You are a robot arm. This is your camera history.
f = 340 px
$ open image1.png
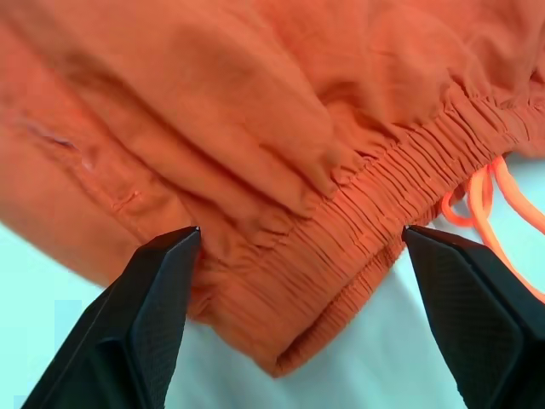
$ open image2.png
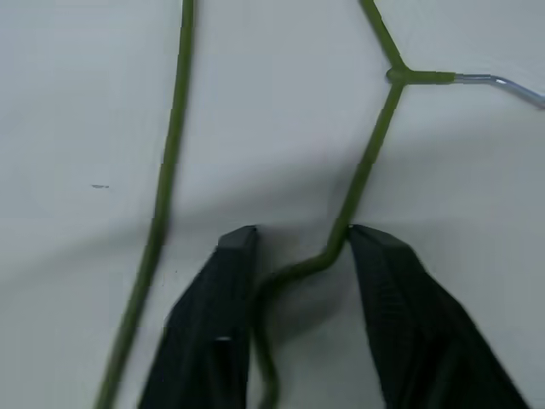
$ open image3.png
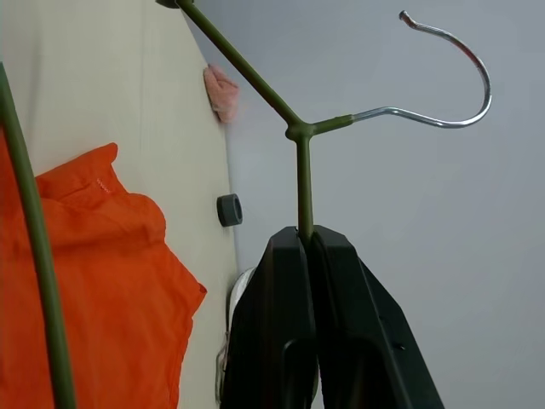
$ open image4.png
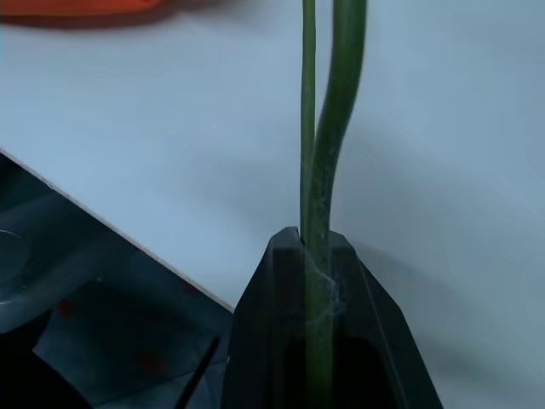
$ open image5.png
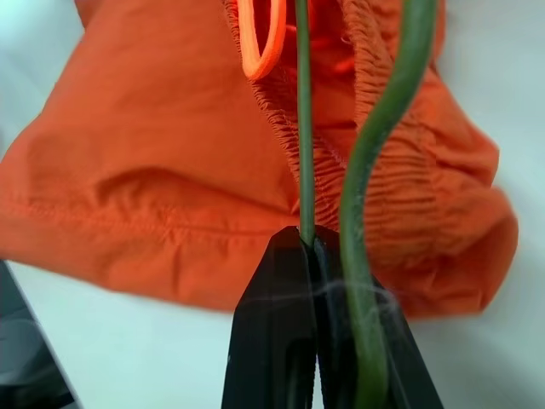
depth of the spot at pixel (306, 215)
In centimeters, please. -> Around 8.5 cm.
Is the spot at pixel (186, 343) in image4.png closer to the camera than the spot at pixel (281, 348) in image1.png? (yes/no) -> No.
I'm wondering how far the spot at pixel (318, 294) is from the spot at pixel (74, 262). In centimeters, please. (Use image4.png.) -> Around 28.3 cm.
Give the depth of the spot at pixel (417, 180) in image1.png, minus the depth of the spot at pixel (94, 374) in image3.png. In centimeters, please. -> -12.3 cm.
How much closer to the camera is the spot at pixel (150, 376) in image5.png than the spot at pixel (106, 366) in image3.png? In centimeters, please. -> 10.4 cm.
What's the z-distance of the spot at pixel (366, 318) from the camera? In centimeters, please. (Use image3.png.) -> Around 6.0 cm.
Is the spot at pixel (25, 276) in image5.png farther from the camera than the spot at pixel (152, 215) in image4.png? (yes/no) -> Yes.
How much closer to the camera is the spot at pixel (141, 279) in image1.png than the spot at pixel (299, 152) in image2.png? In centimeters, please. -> 3.6 cm.
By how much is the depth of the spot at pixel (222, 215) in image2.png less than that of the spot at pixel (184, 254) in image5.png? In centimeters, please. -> 3.6 cm.
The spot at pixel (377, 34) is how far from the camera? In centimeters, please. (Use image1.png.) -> Around 11.1 cm.
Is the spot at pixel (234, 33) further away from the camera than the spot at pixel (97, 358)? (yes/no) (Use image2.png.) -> Yes.
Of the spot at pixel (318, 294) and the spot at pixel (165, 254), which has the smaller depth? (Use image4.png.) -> The spot at pixel (318, 294).
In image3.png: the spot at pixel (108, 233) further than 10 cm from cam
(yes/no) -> Yes.
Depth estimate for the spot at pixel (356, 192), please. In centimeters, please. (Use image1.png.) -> Around 10.6 cm.
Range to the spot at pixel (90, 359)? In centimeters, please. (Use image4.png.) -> Around 83.5 cm.
